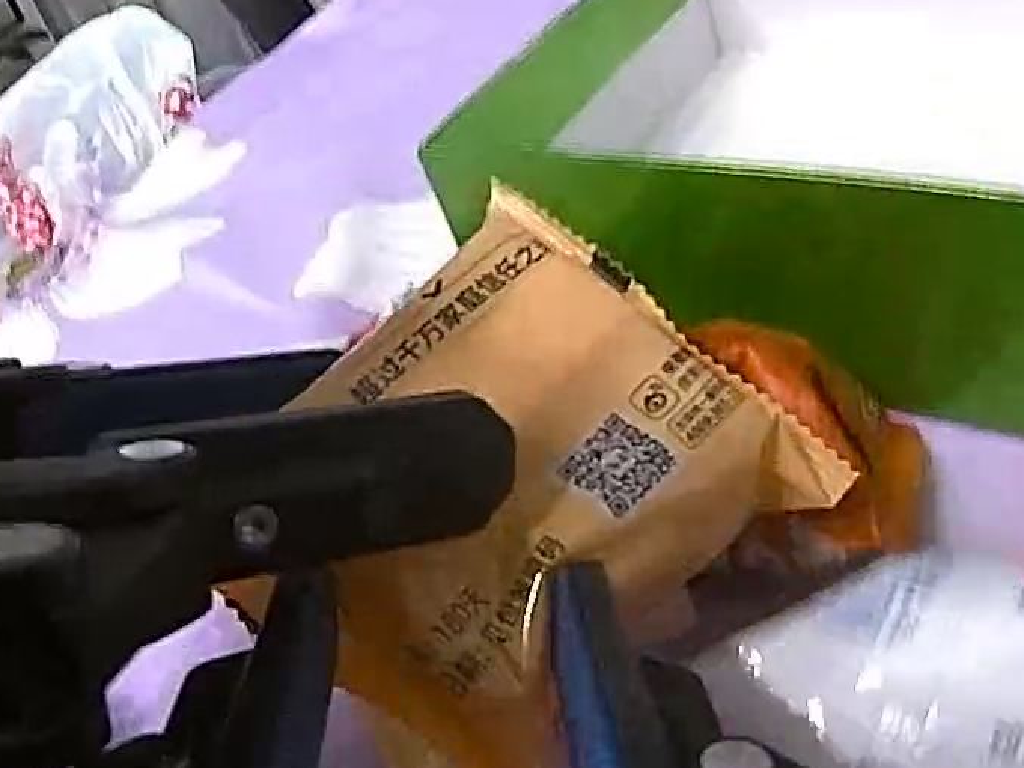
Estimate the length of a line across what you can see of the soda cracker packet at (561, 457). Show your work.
Actual size ≈ 7.1 cm
Opposite edges: (359, 694), (672, 328)
Size in the image = sqrt((672 - 359)^2 + (694 - 328)^2) = 482 px
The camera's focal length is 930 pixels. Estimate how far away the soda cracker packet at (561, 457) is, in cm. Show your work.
Distance from the camera = focal length * actual size / size in the image = 930 * 7.1 / 482 = 13.7 cm
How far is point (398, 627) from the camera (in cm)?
12.9
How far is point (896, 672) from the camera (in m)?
0.109
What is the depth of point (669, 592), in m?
0.138
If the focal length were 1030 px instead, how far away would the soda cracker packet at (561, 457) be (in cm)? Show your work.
Distance from the camera = focal length * actual size / size in the image = 1030 * 7.1 / 482 = 15.2 cm
